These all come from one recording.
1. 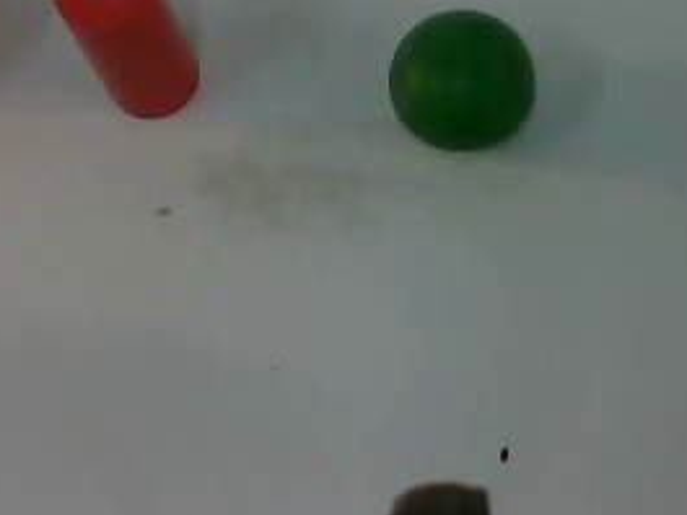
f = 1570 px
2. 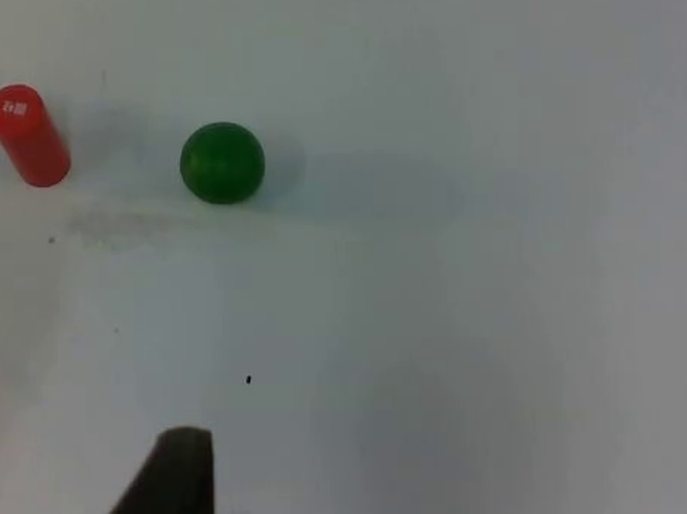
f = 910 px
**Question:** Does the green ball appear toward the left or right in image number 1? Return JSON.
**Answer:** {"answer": "right"}

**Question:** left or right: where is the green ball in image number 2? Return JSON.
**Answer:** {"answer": "left"}

